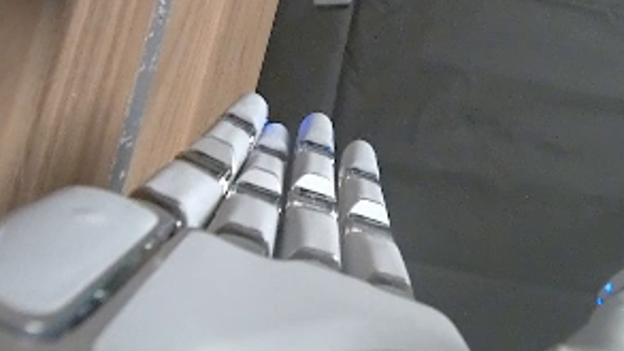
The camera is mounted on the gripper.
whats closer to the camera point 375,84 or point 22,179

Point 22,179

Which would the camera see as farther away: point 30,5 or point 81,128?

Point 81,128

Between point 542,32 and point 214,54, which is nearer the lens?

Point 214,54

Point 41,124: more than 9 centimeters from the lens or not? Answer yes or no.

Yes

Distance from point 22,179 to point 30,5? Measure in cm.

Roughly 6.0 centimeters

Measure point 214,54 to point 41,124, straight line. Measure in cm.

Roughly 19.4 centimeters

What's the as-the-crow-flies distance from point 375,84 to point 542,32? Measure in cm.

Roughly 18.9 centimeters

